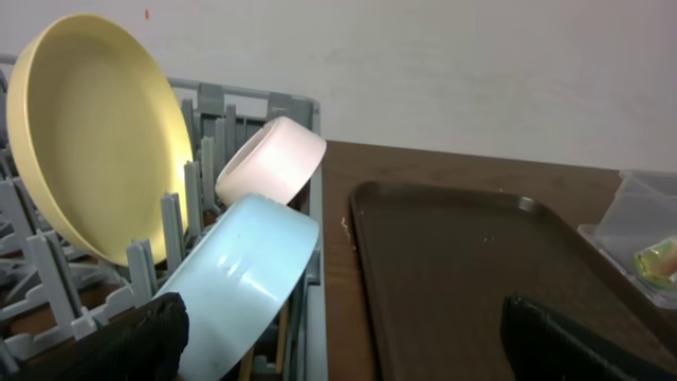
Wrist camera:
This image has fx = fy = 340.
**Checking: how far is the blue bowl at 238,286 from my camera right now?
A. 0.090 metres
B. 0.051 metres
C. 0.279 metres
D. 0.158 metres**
D

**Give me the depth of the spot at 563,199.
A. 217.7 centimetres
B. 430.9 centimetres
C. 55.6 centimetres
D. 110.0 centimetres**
C

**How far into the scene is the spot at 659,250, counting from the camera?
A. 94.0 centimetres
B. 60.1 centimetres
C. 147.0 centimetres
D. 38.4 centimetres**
D

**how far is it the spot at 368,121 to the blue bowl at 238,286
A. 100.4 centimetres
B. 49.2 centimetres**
B

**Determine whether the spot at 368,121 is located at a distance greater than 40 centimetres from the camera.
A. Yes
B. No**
A

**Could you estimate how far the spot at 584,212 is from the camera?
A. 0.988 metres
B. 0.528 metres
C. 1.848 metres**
B

